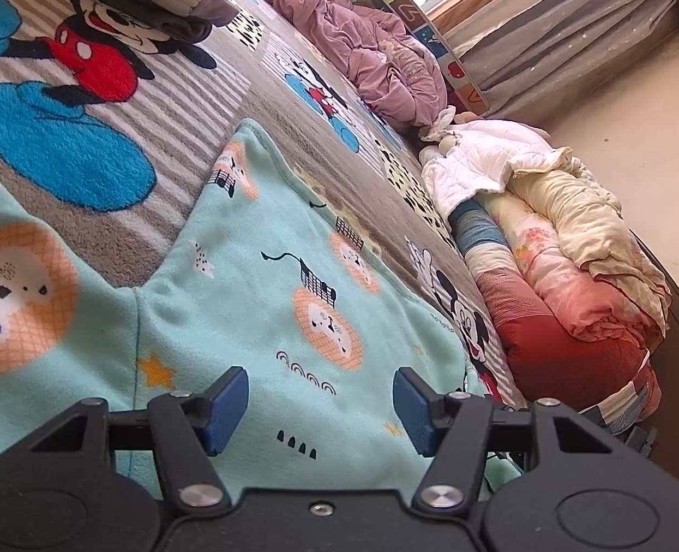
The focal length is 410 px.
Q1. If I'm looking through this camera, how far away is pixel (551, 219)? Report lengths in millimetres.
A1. 851 millimetres.

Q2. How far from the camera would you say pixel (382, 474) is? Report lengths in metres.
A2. 0.218 metres.

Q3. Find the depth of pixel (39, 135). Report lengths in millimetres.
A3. 149 millimetres.

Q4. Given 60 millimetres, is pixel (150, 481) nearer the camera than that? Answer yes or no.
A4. No.

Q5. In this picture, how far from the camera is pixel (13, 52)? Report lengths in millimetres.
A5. 152 millimetres.

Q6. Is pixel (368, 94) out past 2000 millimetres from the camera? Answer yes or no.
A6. No.

